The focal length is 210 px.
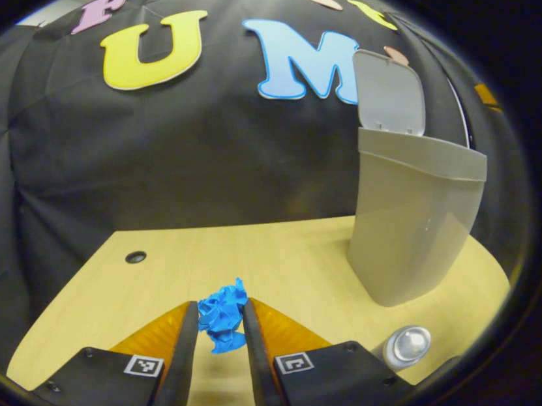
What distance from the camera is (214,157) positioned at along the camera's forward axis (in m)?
0.501

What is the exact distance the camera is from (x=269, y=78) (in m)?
0.453

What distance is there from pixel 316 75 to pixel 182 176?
0.491m

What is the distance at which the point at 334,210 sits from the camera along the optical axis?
62.0 centimetres

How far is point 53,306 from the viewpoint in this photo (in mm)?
182

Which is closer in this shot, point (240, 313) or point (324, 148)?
point (240, 313)

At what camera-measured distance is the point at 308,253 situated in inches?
17.96

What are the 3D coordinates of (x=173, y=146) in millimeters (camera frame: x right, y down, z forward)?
(-239, -167, 469)

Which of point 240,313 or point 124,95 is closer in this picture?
point 240,313

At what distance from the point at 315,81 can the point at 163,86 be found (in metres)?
0.402

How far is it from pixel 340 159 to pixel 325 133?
0.092 meters

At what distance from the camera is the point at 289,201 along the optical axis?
0.581m

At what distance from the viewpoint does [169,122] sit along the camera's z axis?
1.463 feet

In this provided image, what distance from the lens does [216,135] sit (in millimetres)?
483

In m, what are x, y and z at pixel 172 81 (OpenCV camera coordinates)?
(-0.225, -0.366, 0.408)

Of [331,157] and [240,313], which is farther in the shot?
[331,157]

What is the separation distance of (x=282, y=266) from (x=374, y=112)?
40.1cm

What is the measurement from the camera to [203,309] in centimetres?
12.8

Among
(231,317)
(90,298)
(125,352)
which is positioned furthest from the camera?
(90,298)

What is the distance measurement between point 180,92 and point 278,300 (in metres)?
0.569

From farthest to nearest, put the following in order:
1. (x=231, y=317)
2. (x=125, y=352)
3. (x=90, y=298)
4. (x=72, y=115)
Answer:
(x=72, y=115) → (x=90, y=298) → (x=231, y=317) → (x=125, y=352)

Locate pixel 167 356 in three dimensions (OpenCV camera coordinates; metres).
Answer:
(-0.040, 0.079, 0.061)

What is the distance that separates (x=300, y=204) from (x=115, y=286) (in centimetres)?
51.5
